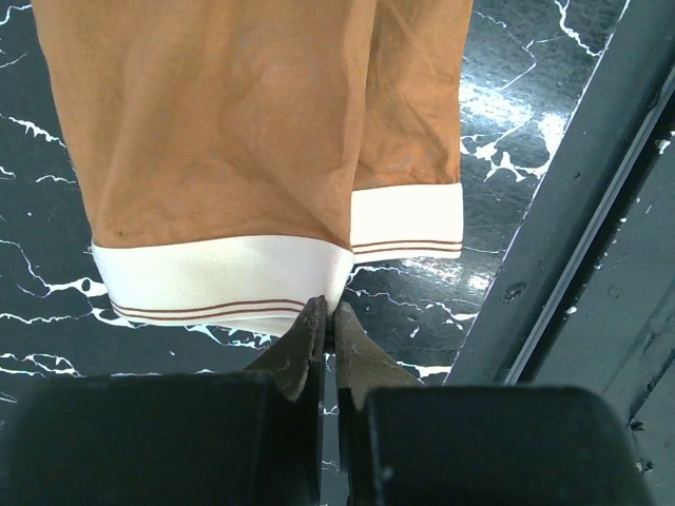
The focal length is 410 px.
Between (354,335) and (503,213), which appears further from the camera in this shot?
(503,213)

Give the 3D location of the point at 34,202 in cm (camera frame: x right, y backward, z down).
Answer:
(-15.1, -20.1, -2.7)

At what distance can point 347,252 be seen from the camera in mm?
165

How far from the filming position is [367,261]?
20.5 centimetres

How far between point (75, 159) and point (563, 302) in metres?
0.242

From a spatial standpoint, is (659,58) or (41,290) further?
(41,290)

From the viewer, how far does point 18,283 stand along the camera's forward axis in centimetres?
21.6

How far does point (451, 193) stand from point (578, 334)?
10.7cm

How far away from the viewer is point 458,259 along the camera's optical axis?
0.203 m

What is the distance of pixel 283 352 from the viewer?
0.306ft

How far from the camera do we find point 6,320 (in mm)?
223

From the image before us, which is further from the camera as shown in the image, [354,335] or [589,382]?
[589,382]

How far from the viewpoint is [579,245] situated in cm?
20.4

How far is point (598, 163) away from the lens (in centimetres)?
18.9

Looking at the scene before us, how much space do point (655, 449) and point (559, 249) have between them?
0.192m

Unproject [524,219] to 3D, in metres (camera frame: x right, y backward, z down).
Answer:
(0.089, -0.196, -0.018)

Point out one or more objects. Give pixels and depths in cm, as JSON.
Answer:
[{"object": "black veined tabletop", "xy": [517, 84], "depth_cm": 17.7}, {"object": "underwear", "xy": [211, 116], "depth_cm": 17.3}]

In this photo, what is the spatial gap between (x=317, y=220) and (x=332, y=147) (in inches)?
1.18
